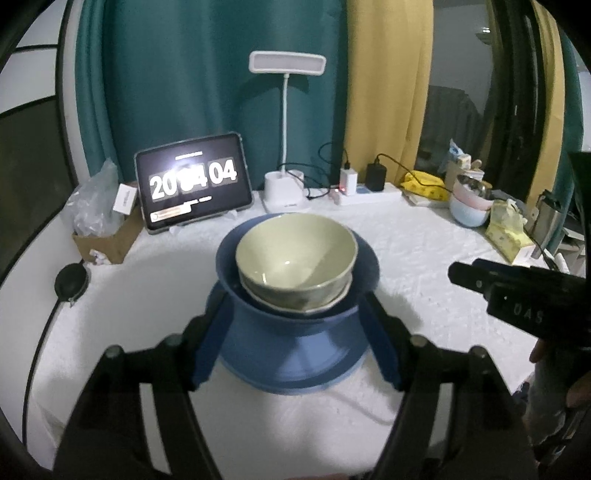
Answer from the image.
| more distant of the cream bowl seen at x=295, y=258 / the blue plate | the cream bowl |
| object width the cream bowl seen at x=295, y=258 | 11.4 cm |
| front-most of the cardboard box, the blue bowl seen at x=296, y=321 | the blue bowl |
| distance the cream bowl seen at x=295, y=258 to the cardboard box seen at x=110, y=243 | 33.7 cm |
